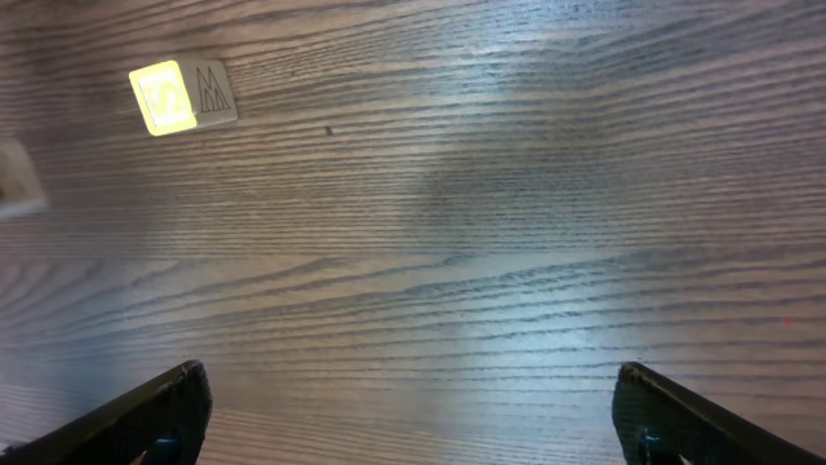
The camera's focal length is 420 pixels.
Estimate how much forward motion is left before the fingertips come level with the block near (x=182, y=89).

12.3 cm

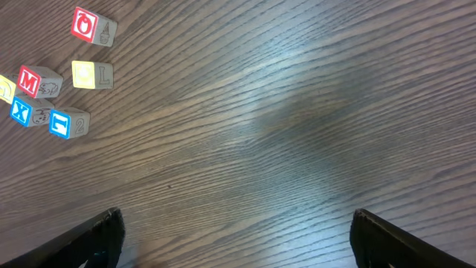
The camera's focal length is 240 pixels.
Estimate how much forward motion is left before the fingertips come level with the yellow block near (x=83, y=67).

20.1 cm

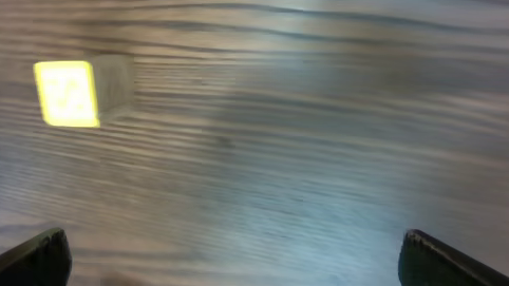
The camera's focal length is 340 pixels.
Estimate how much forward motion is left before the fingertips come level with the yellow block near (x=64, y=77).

7.2 cm

